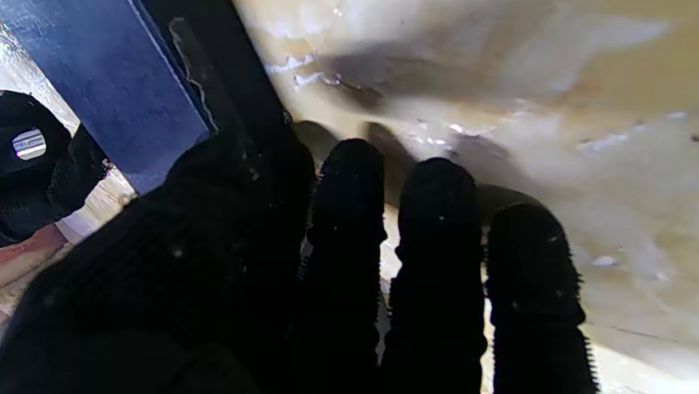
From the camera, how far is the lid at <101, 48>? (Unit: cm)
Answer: The camera is 13.7 cm from the lid at <101, 48>.
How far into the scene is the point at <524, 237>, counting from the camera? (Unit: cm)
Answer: Depth: 11.3 cm.
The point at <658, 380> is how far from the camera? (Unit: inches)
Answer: 5.1 in.
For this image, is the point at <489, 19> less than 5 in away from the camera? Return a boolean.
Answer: true
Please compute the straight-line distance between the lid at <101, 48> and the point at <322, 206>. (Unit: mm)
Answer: I'd say 86 mm.
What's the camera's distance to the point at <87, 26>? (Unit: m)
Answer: Its depth is about 0.133 m.
